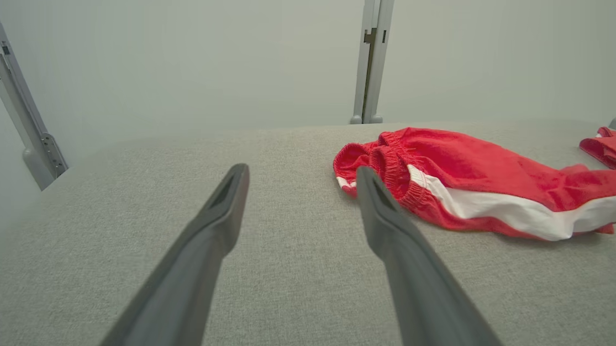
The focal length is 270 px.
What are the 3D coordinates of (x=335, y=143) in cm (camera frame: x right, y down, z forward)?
(4.4, -4.8, 43.6)

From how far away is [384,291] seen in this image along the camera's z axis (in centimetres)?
23.0

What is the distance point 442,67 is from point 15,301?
1.03m

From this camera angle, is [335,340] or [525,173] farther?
[525,173]

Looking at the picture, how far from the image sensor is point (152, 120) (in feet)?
2.65

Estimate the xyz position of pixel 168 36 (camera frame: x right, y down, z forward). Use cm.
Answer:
(-37.9, -37.5, 69.1)

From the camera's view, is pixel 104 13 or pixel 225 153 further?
pixel 104 13

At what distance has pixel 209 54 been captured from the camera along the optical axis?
0.73 meters

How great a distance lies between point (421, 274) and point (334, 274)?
0.607 feet

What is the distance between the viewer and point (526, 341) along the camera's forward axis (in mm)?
205

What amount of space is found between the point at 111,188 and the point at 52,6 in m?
0.65

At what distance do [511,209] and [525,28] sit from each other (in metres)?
0.87

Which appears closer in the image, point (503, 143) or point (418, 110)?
point (503, 143)

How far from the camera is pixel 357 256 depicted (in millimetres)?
254

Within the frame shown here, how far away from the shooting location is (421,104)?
0.91 metres

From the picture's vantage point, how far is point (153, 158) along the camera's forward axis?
1.305ft

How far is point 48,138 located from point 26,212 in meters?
0.66

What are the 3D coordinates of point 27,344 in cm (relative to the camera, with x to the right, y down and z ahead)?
(-20.8, 12.9, 18.3)

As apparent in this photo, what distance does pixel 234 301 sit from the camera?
0.22m

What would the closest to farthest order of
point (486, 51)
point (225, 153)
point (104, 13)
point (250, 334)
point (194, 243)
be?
point (194, 243) → point (250, 334) → point (225, 153) → point (104, 13) → point (486, 51)

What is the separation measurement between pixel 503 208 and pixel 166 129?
86.2cm

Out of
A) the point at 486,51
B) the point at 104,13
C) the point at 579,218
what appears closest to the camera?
the point at 579,218

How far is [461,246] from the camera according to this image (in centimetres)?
26.6
